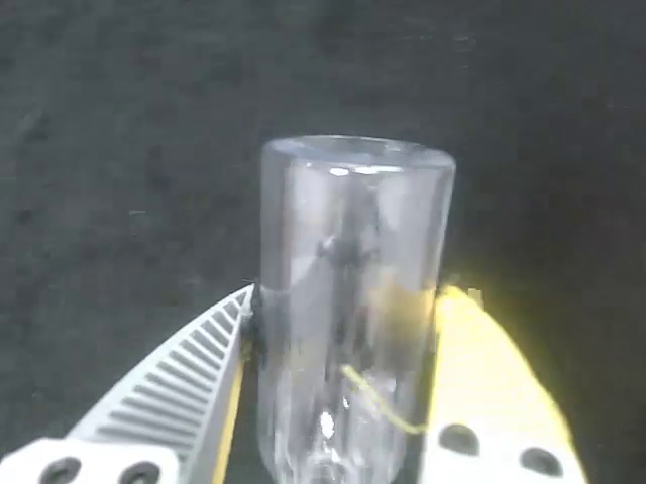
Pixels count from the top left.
[INFO] distance camera to the surface at (49, 24) (m): 0.166
[INFO] range the surface at (295, 84) to the surface at (433, 461) (m): 0.139
[INFO] the surface at (207, 446) to the surface at (49, 24) straight line (m): 0.160
[INFO] range delta the surface at (295, 84) minus the surface at (433, 461) (m): 0.100
[INFO] viewer distance to the surface at (142, 287) (m): 0.175
[INFO] the surface at (193, 270) range from camera (m): 0.176
[INFO] measured distance the surface at (124, 199) to the surface at (142, 287) (m): 0.034
